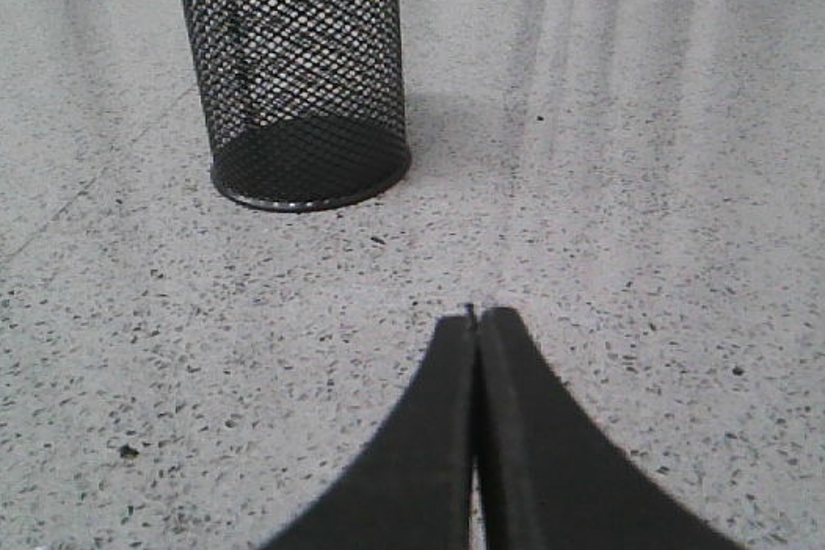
sideways + vertical offset from gripper axis to the bucket located at (289, 58) -> Left 6.4cm and up 1.1cm.
How far in front of the end effector tip, along its axis, is the bucket located at (289, 58)? -> Approximately 16.3cm.
